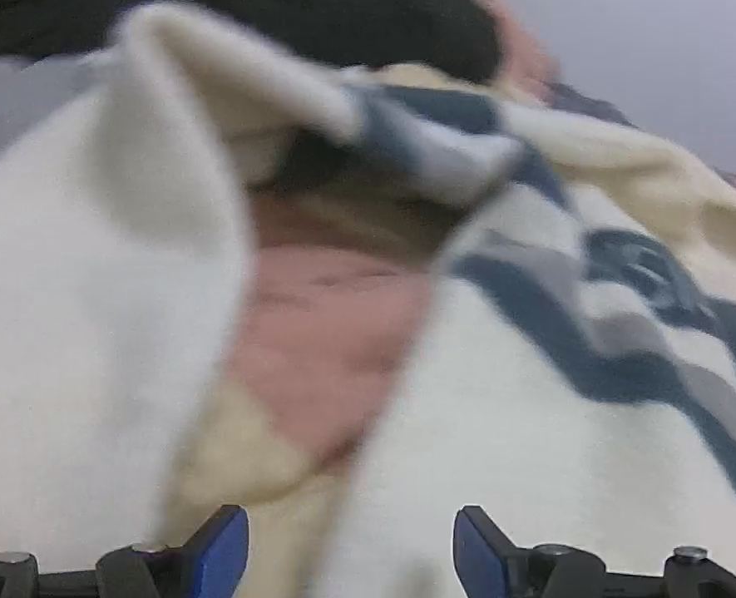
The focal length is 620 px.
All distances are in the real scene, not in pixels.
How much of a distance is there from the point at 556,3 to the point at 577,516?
5.689ft

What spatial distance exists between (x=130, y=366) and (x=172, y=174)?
0.09 meters

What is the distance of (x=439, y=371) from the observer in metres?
0.23

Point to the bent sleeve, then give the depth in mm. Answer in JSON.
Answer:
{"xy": [62, 318], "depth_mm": 178}

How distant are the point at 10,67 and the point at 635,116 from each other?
1.75 meters

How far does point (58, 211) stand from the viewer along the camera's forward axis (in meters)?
0.22

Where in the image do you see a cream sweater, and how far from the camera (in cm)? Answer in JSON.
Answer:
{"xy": [644, 518], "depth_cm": 22.5}

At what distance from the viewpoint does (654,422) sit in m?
0.26

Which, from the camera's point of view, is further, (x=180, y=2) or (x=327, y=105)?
(x=180, y=2)

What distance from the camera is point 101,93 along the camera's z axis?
9.80 inches

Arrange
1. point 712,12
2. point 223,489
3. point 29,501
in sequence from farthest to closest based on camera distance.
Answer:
point 712,12, point 223,489, point 29,501

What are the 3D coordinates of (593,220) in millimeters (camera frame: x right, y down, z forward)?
(161, -59, 425)

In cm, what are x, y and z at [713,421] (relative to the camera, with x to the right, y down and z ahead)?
(18.5, 6.0, 29.1)

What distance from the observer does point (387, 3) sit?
0.57 meters

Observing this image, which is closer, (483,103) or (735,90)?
(483,103)

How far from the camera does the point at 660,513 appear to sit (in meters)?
0.23

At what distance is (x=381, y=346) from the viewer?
0.809 ft

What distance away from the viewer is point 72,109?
0.25 metres

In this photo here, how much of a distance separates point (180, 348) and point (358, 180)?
0.17 metres
